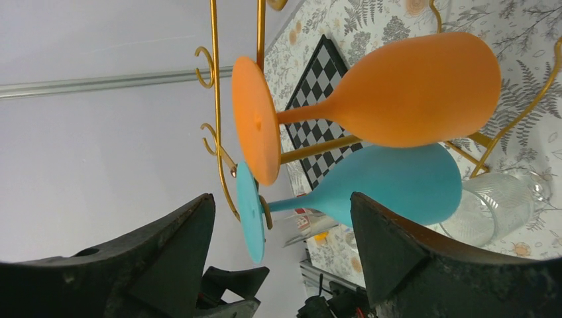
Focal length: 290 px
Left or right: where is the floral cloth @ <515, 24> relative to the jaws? Right, no doubt.
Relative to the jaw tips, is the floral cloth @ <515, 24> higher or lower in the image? In the image, the floral cloth @ <515, 24> appears higher than the jaw tips.
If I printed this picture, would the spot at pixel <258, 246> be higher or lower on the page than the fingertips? The spot at pixel <258, 246> is lower in the picture.
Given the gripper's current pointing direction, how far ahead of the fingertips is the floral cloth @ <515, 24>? 24.2 centimetres ahead.
